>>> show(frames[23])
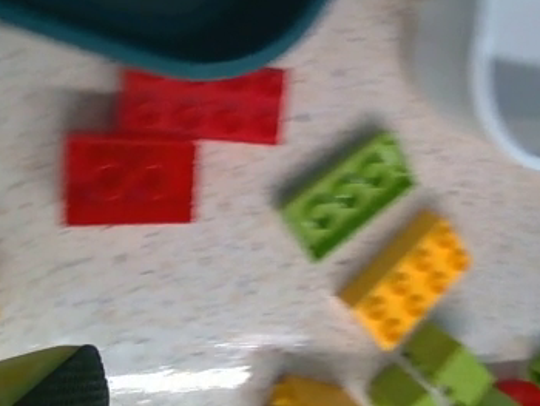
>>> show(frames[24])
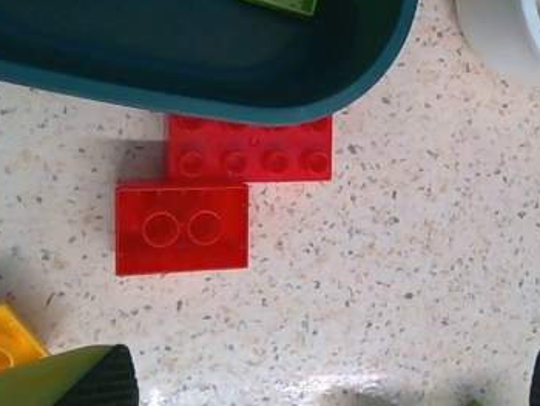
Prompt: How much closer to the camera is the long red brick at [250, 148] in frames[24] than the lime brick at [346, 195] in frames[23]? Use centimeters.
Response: 4.9 centimeters

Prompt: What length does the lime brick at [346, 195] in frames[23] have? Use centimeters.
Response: 6.3 centimeters

